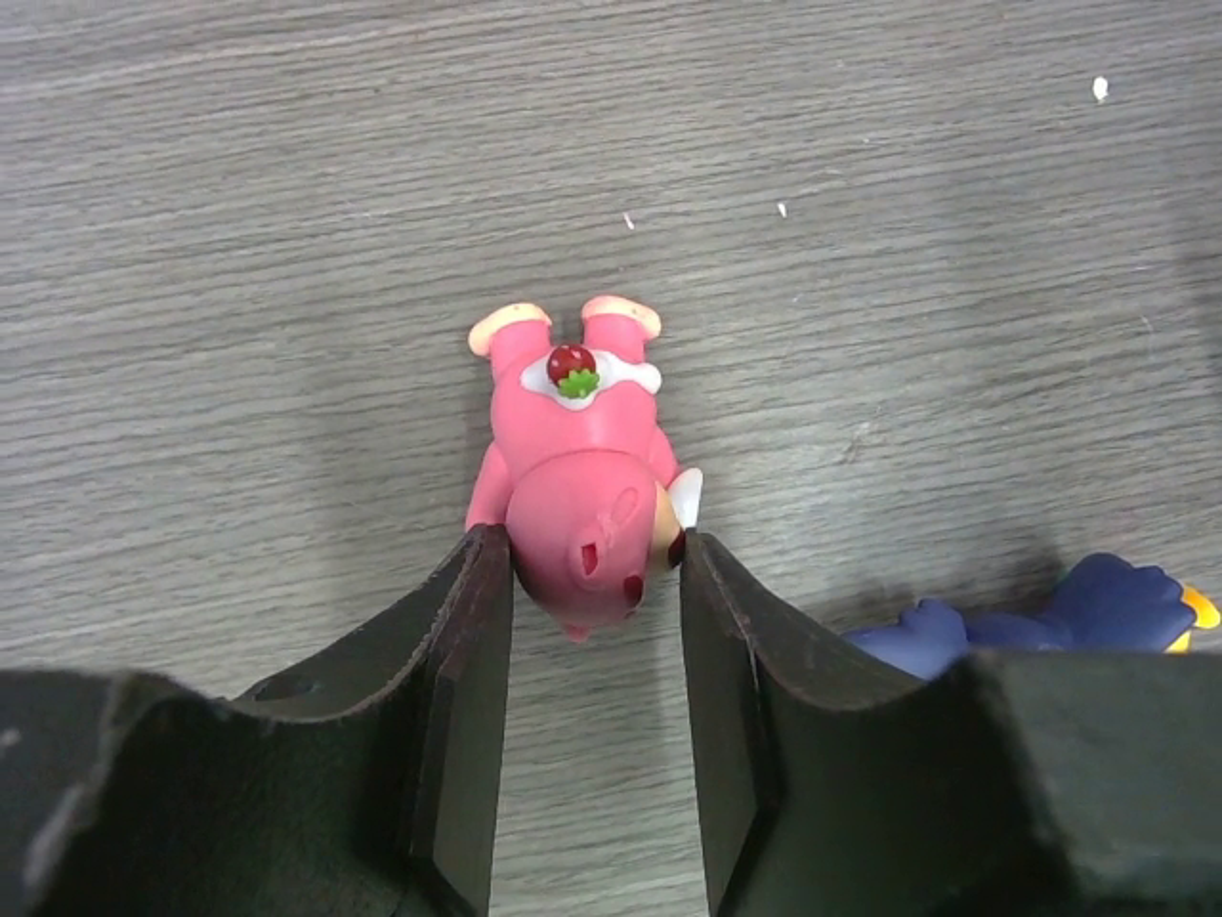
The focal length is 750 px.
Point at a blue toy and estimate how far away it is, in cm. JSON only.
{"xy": [1114, 602], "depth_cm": 14.0}
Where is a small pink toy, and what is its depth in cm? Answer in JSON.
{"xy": [592, 497], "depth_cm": 13.3}
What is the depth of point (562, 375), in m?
0.134
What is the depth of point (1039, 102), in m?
0.170
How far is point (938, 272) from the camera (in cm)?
16.8
